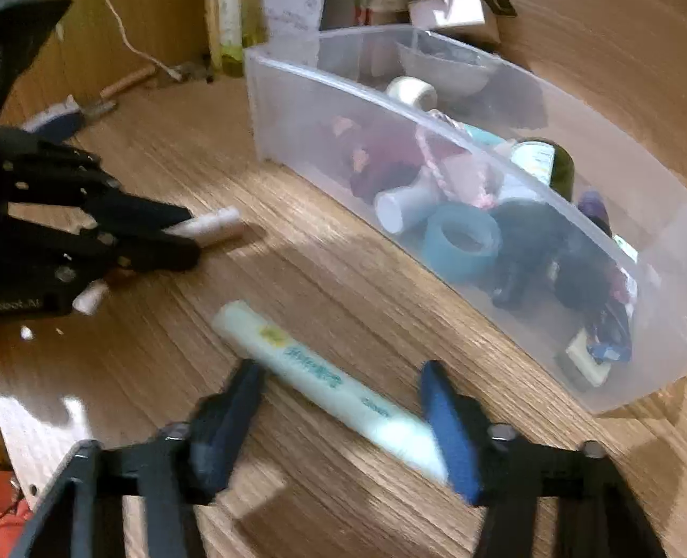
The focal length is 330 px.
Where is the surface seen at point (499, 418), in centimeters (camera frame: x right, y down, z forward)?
(6.5, 5.8, 11.8)

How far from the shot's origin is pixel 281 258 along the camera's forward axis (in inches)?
6.32

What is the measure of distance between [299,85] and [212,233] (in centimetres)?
8.4

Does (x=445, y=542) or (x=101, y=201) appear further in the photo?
(x=101, y=201)

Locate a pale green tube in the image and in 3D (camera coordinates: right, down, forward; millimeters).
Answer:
(323, 380), at (-7, 36, 111)

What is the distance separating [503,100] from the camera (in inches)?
8.04

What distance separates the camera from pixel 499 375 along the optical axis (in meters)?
0.13

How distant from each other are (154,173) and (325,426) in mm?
204

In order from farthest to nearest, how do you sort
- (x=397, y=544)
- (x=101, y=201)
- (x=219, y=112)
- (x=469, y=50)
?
(x=219, y=112) > (x=469, y=50) > (x=101, y=201) > (x=397, y=544)

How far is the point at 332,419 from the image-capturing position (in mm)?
117

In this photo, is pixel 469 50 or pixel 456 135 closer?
pixel 456 135

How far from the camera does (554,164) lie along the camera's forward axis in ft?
0.45

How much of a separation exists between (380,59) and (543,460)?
0.26m

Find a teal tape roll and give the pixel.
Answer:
(462, 242)

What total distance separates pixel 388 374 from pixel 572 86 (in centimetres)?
33.2

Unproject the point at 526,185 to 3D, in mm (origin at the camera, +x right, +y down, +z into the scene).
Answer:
(57, -29, 89)

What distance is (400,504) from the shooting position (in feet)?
0.32

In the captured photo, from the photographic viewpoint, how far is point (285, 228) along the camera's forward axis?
17.3cm

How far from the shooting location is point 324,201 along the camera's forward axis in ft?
0.61
